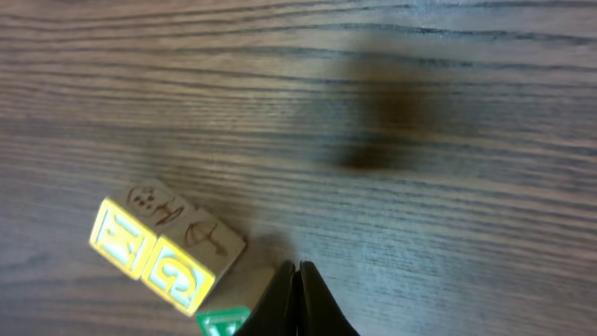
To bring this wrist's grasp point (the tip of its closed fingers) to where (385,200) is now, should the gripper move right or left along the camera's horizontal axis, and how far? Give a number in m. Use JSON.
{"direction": "right", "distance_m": 0.037}

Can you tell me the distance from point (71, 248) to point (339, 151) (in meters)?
0.186

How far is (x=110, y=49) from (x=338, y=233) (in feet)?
0.447

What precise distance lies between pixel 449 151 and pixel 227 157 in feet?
0.306

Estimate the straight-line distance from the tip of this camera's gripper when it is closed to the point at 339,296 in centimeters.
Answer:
6.0

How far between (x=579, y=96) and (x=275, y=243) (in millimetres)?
127

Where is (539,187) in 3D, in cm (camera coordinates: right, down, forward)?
(8.7, 0.7, 10.7)

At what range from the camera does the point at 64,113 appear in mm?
161

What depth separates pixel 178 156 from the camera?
0.148 m

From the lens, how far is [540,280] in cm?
11.5

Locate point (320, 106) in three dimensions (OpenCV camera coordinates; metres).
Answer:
(0.010, -0.024, 0.121)

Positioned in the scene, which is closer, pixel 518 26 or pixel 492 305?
pixel 518 26

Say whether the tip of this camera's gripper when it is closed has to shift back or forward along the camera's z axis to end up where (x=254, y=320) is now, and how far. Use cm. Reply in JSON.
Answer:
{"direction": "back", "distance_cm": 3.6}

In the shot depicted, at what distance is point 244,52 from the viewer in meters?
0.124

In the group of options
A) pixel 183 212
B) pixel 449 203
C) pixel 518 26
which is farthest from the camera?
pixel 183 212

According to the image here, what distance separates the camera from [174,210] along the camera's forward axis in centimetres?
14.3

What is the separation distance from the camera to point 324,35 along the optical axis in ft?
0.371

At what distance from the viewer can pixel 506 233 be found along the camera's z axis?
0.375 ft

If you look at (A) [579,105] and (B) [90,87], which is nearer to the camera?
(A) [579,105]

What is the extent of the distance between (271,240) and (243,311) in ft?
0.109

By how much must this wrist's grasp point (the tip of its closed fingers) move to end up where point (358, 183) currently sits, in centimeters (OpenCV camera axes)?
(2.6, -2.8, 3.1)

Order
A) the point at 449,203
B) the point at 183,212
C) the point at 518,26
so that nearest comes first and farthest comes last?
the point at 518,26
the point at 449,203
the point at 183,212

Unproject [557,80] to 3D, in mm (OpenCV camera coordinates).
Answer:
(84, -28, 97)

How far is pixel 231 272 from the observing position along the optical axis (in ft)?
0.515

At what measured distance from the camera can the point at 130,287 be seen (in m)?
0.187

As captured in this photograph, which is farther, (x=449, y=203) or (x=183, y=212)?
(x=183, y=212)

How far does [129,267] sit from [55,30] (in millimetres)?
121
